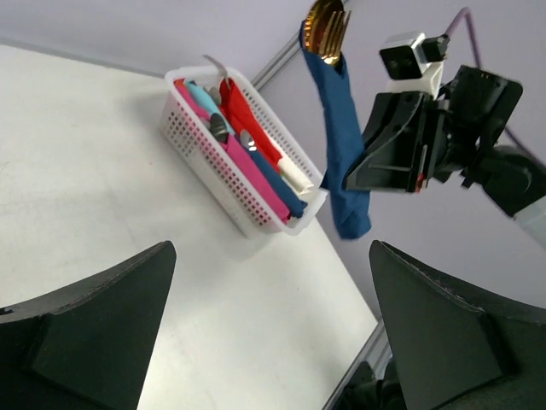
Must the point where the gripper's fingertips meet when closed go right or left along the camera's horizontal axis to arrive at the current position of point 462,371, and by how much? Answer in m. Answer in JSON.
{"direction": "right", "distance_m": 0.046}

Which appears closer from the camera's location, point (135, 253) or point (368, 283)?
point (135, 253)

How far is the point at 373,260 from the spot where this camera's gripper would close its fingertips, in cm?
4.6

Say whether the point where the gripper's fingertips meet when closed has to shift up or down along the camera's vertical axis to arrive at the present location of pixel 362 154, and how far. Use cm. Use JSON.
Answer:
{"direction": "up", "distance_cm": 6.9}

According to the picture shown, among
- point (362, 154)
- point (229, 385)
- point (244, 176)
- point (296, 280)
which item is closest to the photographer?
point (362, 154)

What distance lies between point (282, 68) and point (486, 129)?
0.698 meters

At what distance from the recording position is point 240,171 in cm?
54.8

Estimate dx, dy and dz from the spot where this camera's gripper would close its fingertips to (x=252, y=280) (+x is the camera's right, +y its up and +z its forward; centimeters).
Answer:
(-3.8, -10.7, 44.5)

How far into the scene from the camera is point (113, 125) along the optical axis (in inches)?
21.49

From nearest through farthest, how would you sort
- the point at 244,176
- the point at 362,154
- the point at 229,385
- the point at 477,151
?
the point at 362,154 < the point at 477,151 < the point at 229,385 < the point at 244,176

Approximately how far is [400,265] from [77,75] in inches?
24.44

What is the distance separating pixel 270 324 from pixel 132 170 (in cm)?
34.0

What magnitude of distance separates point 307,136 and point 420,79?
59.4cm

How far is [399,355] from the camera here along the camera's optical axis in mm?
116

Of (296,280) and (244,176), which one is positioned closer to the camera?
(244,176)

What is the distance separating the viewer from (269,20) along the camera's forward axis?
795 millimetres

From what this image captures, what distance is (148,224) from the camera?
1.625 ft

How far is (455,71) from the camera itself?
73.5cm

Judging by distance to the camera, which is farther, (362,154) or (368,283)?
(368,283)

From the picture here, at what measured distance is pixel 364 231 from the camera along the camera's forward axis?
12.83 inches

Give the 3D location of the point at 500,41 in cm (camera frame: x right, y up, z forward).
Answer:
(46.3, 34.7, 68.1)

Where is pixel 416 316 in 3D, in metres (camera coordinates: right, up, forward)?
(0.043, -0.033, 0.102)

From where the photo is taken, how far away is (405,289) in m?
0.111

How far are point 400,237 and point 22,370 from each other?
2.764 feet

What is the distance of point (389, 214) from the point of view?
0.834 metres

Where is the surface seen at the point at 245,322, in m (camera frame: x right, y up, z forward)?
(-0.048, -0.178, 0.532)

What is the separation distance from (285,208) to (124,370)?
50.1 cm
